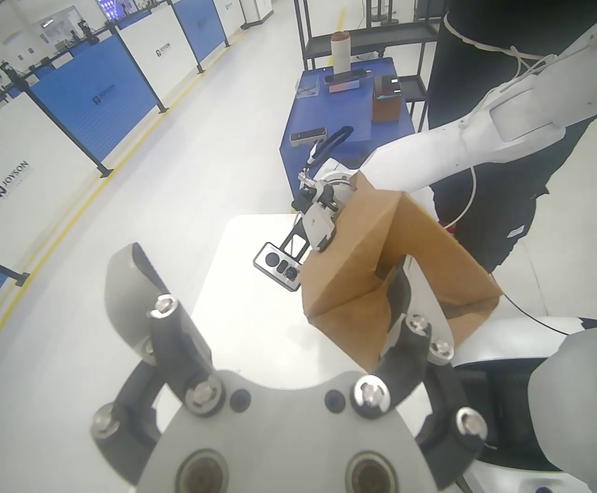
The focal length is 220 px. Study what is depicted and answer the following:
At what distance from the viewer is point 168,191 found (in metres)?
2.187

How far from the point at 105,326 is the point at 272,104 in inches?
110.50

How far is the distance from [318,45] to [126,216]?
85.61 inches

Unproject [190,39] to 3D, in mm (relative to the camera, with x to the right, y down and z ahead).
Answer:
(-1716, -3571, 3614)

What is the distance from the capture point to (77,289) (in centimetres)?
174.2

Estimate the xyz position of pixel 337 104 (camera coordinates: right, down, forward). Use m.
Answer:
(0.177, -0.530, 0.821)

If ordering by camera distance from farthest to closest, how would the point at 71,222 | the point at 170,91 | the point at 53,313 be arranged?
the point at 170,91, the point at 71,222, the point at 53,313

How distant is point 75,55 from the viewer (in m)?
2.203

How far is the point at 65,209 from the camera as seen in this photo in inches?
91.13

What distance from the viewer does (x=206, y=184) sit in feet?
6.903

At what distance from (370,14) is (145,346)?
12.852 ft

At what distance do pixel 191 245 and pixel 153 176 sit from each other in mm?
1283

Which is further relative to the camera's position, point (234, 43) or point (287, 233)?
point (234, 43)

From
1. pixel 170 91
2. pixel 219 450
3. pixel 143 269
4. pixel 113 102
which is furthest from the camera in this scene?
pixel 170 91

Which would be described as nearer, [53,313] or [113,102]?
[53,313]

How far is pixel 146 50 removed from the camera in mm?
2941

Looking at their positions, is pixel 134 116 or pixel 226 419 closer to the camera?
pixel 226 419

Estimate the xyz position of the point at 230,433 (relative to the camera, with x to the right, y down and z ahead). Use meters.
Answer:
(-0.015, 0.046, 0.053)

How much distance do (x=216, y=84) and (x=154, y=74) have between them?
0.913m

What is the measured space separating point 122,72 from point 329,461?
13.400ft

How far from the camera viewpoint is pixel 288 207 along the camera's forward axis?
67.35 inches

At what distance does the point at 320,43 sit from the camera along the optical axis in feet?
4.550

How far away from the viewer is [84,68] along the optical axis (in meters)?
2.253
